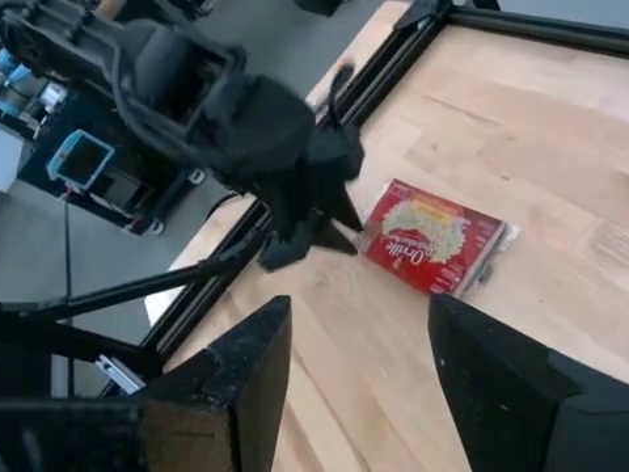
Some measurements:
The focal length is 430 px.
From where the camera is, is the surface at 565,337 the more distant one compared to the surface at 526,392? Yes or no?
Answer: yes
What's the z-distance of the surface at 286,340 from the camera (inches)? Digits only.
Answer: 3.7
Is it the surface at 177,135 or the surface at 495,272 that's farther from the camera?
Answer: surface at 495,272
How far is the surface at 565,337 away from the surface at 239,329 (inches)? Digits only.
Answer: 14.5
Could you check which is nearer to the camera, the surface at 239,329 or the surface at 55,112?
Answer: surface at 239,329
